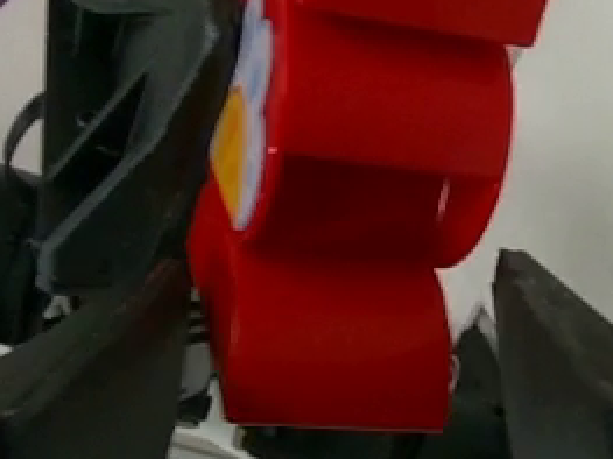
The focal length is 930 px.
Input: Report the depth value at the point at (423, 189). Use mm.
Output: 123mm
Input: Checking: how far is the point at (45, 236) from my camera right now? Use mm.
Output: 212mm
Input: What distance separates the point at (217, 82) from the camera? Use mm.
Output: 156mm
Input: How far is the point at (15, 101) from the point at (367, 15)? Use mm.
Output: 647mm
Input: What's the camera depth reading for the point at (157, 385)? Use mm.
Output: 132mm
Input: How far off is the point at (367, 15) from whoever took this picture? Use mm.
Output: 113mm
